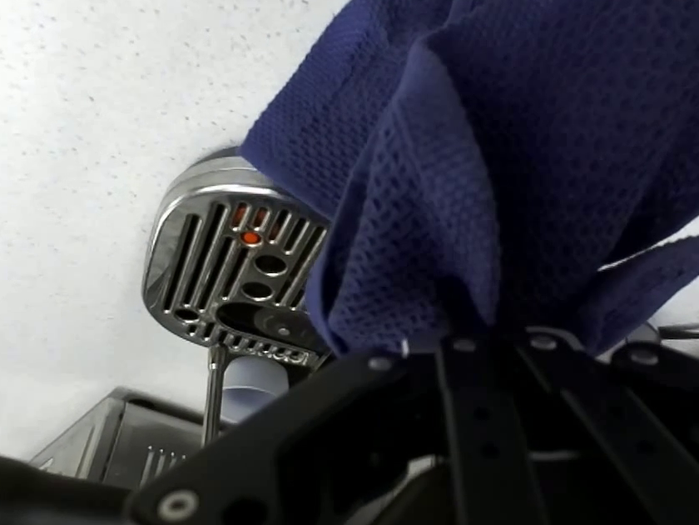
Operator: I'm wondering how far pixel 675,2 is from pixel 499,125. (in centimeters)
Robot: Around 4.9 cm.
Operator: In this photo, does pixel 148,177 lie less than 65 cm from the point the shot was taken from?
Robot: Yes.
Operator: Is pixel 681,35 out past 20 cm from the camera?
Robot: No.
